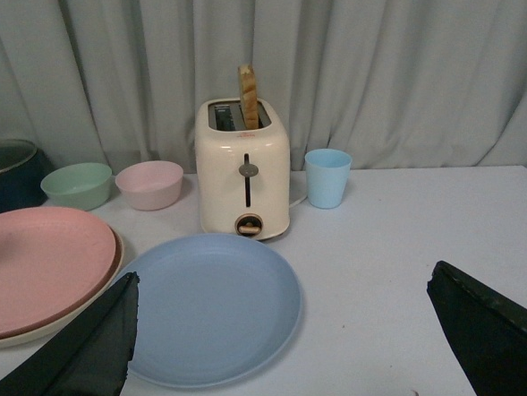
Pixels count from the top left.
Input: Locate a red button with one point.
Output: The camera can't see the red button from here.
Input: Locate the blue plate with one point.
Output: <213, 306>
